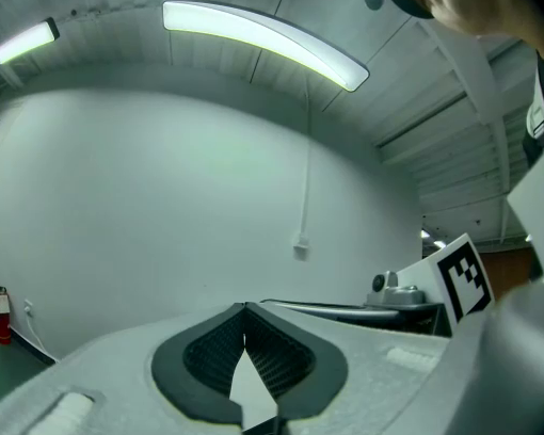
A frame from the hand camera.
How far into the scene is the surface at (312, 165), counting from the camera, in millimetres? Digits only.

1212

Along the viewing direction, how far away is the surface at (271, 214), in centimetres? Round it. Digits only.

100

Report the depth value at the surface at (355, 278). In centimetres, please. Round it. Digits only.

119

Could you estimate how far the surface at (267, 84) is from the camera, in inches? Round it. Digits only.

47

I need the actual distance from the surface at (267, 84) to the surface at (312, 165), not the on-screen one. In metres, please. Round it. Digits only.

0.83

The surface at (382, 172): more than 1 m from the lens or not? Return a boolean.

True

